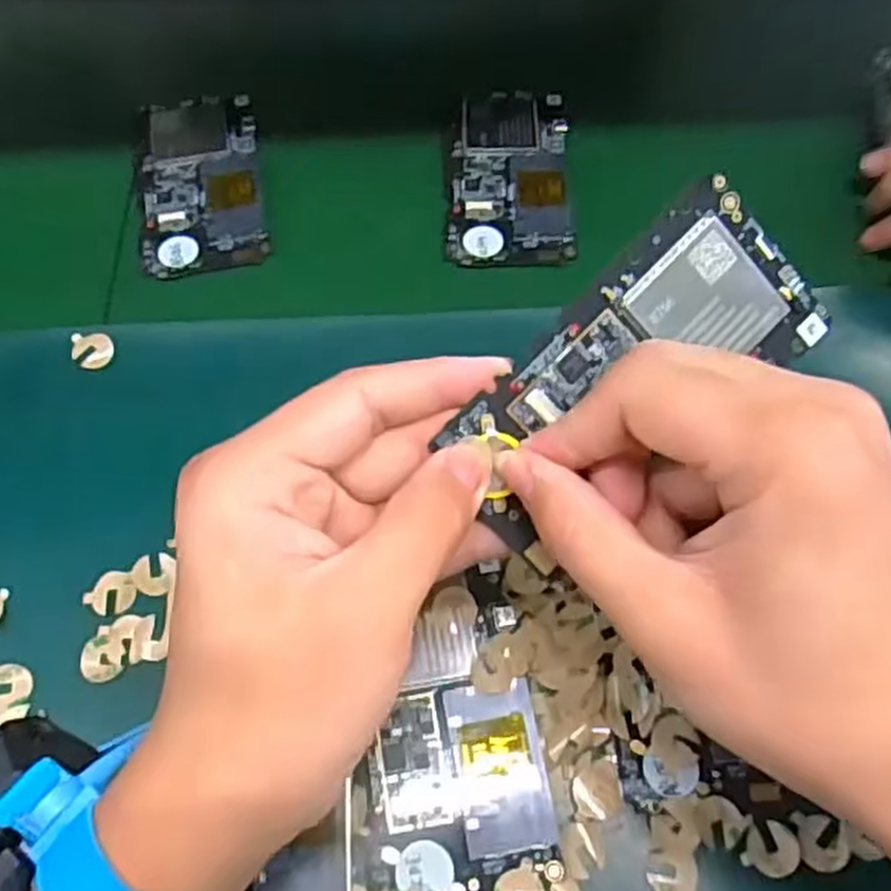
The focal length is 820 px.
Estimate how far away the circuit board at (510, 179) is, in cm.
43.6
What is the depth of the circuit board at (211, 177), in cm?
43.9
